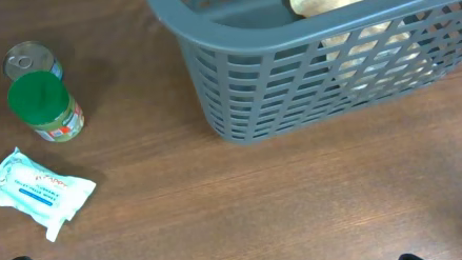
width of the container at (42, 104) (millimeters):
61
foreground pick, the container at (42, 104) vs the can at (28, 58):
container
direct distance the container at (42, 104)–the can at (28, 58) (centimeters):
12.9
